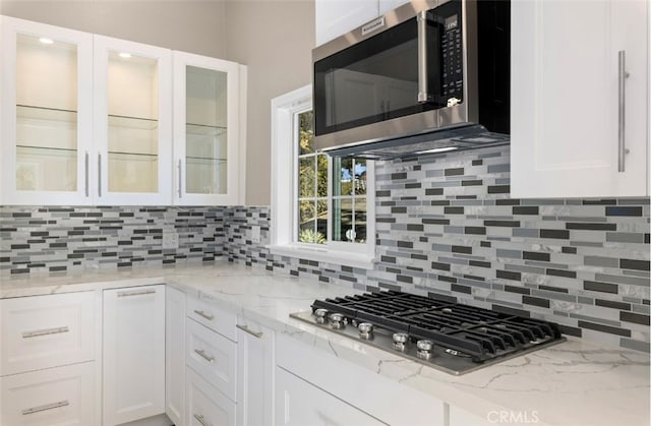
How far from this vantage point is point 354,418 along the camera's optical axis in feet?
4.04

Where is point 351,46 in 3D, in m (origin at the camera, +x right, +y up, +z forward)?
(0.09, 0.59, 1.62)

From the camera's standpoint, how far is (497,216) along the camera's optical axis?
154 centimetres

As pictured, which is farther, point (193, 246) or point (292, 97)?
point (193, 246)

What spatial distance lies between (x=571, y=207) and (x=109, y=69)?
254 centimetres

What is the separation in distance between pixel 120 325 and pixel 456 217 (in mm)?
1846

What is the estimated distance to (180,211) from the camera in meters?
3.24

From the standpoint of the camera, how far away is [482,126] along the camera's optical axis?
49.1 inches

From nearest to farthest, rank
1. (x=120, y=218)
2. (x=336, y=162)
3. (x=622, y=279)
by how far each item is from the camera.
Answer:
(x=622, y=279) → (x=336, y=162) → (x=120, y=218)

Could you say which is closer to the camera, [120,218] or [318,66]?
[318,66]

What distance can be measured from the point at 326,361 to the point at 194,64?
2.28 metres

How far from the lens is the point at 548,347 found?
4.12 ft

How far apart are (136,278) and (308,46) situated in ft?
5.22

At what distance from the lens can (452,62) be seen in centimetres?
125

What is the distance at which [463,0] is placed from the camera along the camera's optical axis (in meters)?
1.22

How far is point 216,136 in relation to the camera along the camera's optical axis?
3064 mm

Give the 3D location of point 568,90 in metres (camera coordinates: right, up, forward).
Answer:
(0.56, 0.28, 1.05)

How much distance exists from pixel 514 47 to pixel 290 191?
1815 millimetres

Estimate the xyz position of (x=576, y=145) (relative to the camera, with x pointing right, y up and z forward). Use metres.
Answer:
(0.57, 0.15, 1.03)

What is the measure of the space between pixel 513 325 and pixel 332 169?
4.32 feet

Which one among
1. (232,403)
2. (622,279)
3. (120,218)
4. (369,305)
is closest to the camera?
(622,279)

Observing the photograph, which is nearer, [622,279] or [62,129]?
[622,279]

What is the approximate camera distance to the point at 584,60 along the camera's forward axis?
1.01m
